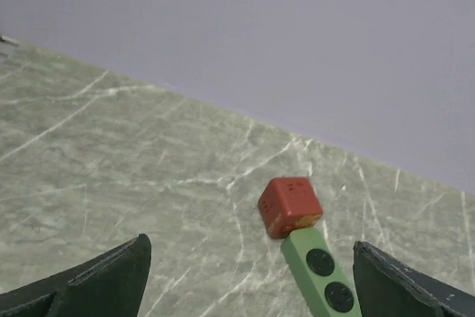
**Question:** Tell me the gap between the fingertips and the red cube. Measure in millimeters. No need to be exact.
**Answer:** 268

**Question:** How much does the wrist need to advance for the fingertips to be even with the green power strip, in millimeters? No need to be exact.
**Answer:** 86

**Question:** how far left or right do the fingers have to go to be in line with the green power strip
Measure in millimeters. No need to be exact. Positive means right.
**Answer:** 78

